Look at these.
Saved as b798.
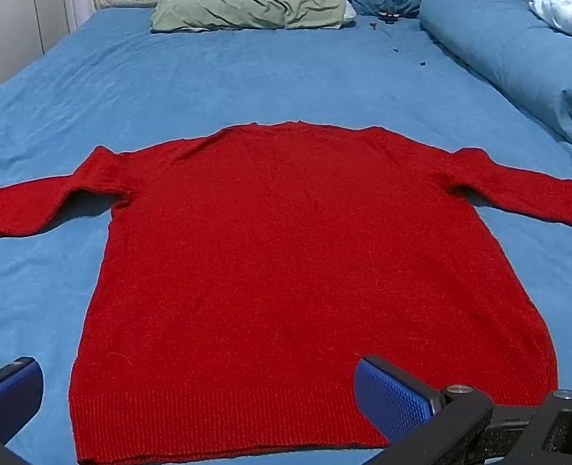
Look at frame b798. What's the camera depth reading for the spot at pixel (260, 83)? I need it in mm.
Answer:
931 millimeters.
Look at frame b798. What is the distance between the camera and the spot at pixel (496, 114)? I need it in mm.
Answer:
844 millimeters.
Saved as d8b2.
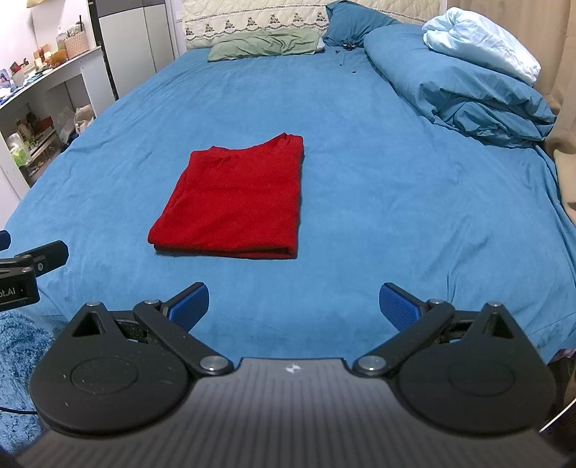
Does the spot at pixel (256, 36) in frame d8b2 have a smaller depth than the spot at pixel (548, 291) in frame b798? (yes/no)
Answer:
No.
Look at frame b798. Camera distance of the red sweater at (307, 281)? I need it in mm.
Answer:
449 millimeters.
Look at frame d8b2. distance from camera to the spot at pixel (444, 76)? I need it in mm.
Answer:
581 millimeters.
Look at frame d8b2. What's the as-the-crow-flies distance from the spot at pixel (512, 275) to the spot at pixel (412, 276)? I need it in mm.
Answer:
195 millimeters.
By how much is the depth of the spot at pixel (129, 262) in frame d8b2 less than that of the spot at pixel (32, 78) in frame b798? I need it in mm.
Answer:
608 millimeters.
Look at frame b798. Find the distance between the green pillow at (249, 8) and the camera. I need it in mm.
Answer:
1380 millimeters.
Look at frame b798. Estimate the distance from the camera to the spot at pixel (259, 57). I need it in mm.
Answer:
1098 millimeters.
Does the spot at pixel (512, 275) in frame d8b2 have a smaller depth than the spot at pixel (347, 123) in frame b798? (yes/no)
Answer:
Yes.
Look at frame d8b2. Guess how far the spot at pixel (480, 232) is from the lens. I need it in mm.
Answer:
390 millimeters.
